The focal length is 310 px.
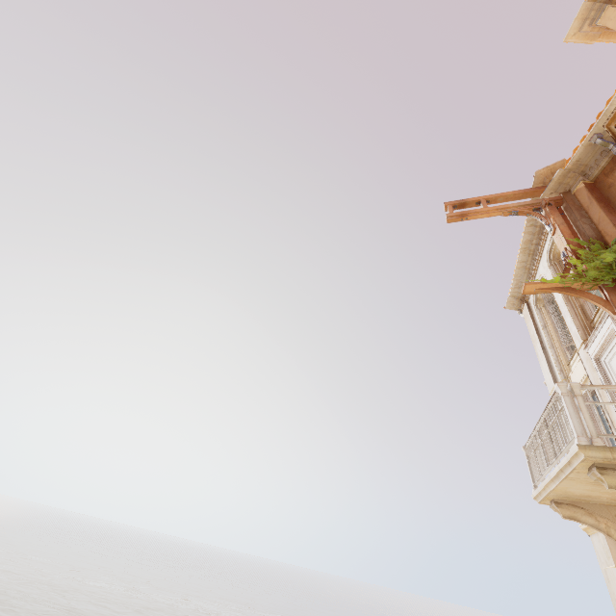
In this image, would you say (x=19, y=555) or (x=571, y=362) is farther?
(x=19, y=555)

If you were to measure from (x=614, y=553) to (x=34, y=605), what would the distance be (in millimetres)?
68401

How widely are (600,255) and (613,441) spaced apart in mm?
5176

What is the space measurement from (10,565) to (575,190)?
105233mm

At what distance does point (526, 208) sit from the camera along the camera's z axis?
9258mm

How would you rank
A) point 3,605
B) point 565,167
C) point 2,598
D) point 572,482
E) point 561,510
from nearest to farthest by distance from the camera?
point 572,482, point 561,510, point 565,167, point 3,605, point 2,598

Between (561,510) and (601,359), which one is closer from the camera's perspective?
(561,510)

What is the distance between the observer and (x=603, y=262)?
6949 millimetres

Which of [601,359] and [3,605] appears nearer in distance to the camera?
[601,359]

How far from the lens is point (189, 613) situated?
5975 centimetres

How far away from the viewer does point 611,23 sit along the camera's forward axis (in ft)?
27.1

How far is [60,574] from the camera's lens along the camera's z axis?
67000 millimetres

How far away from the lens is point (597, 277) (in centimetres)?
675

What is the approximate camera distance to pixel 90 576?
72.8 meters

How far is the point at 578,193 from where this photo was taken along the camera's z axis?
8461 millimetres

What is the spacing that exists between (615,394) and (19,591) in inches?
3104

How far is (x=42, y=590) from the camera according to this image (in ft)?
170

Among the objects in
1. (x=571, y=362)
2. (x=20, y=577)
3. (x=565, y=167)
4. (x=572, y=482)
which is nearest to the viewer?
(x=572, y=482)

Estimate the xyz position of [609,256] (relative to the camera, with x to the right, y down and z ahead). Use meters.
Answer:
(6.70, -1.14, 6.84)

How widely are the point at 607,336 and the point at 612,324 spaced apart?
0.38 meters

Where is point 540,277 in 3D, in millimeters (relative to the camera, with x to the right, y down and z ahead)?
(8579, -1119, 11367)

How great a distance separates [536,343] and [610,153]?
672 centimetres

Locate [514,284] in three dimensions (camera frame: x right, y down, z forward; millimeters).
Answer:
(8630, -986, 12875)
